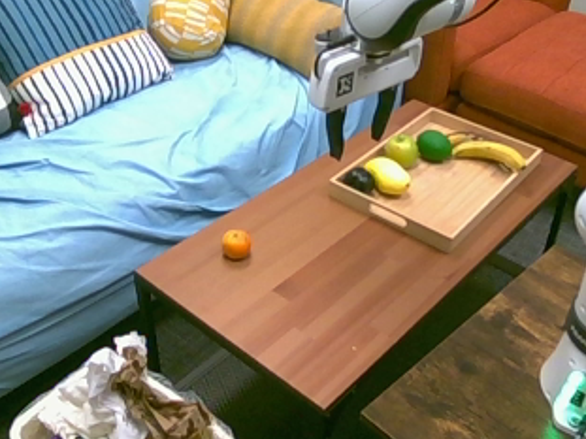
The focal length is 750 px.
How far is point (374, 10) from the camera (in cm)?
85.5
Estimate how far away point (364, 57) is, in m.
1.028
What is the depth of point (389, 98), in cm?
112.6
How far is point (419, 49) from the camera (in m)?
1.098
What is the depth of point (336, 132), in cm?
108.5
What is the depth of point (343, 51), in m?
1.015
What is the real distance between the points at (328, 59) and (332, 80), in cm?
2.8
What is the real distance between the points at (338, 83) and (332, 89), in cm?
1.2
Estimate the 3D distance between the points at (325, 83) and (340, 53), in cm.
4.7
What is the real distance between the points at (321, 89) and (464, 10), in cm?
21.1
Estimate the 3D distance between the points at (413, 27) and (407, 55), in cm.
23.8
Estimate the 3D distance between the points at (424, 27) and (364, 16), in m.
0.078
